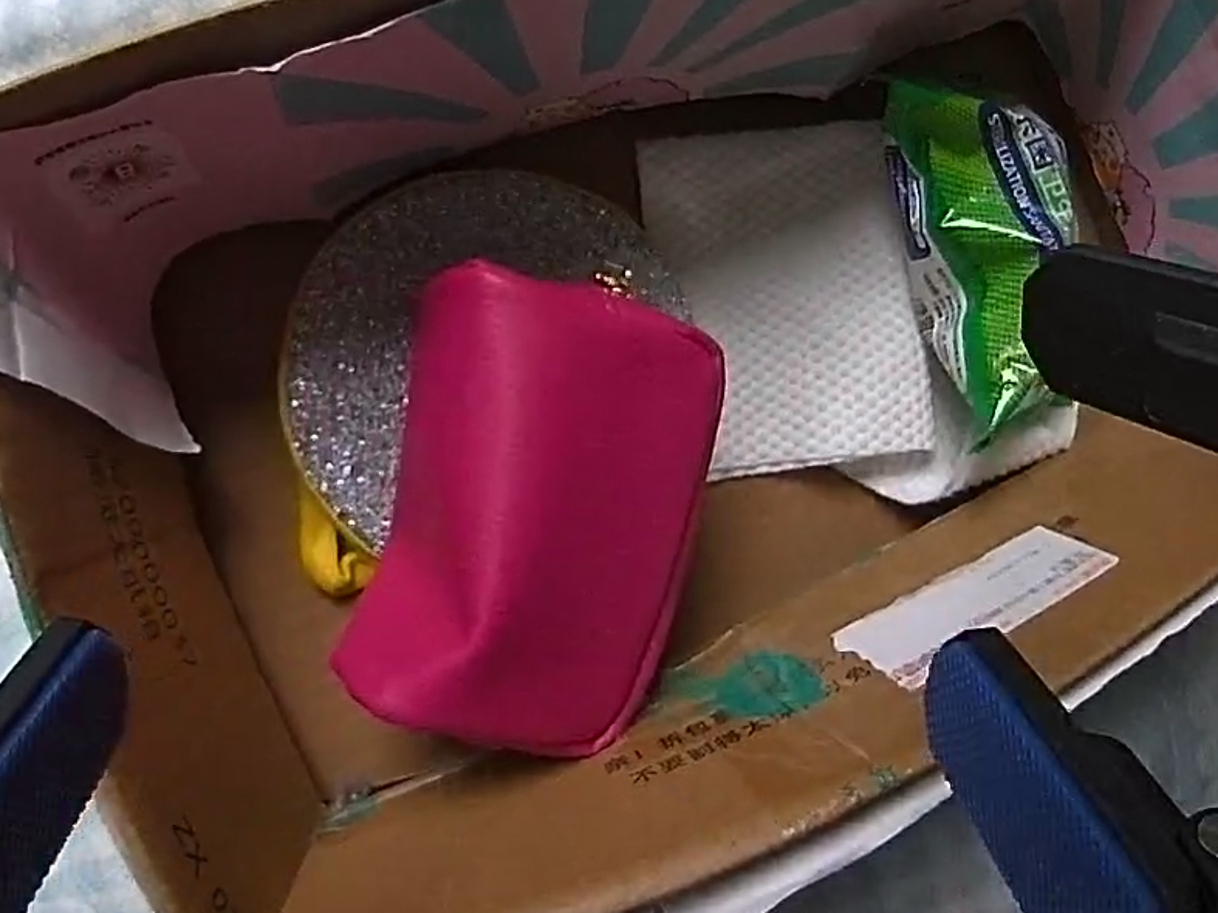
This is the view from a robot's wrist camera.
**Question:** In a horizontally flipped copy of this photo, is the pink pouch to the right or left of the green wipes pack?
A. right
B. left
**Answer:** A. right

**Question:** To bring the green wipes pack horizontally closer to the pink pouch, is moving it rightward in the image the wrong way?
A. yes
B. no
**Answer:** A. yes

**Question:** Scanning upward from the bottom edge of the image, which of the green wipes pack or the pink pouch do you hit last?
A. the pink pouch
B. the green wipes pack
**Answer:** B. the green wipes pack

**Question:** Would the cardboard box at column 310, row 848 be right of centre in a horizontally flipped copy of this image?
A. yes
B. no
**Answer:** A. yes

